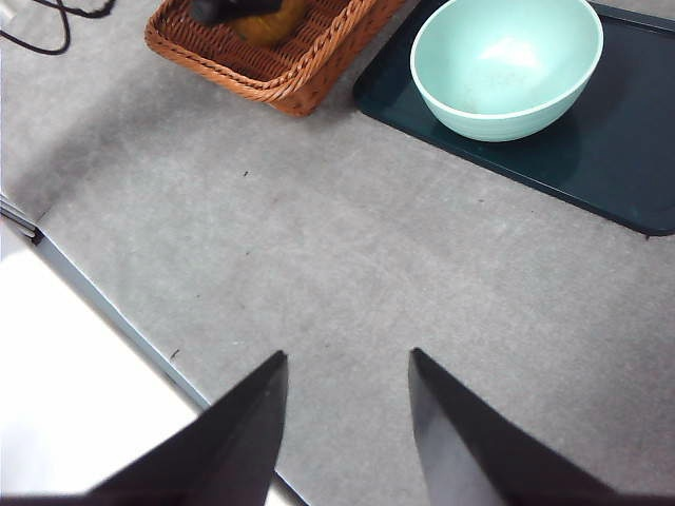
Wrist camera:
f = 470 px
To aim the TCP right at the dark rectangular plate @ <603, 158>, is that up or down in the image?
Up
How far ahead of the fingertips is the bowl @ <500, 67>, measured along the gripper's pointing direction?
About 28.9 cm
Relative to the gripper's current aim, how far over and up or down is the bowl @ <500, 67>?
11.8 cm right and 7.1 cm up
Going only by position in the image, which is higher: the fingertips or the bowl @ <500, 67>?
The bowl @ <500, 67>
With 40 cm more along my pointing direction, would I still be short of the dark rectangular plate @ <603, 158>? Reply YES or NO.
NO
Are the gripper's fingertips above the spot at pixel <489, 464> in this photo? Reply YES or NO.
YES
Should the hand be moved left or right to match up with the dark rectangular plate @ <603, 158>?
Right
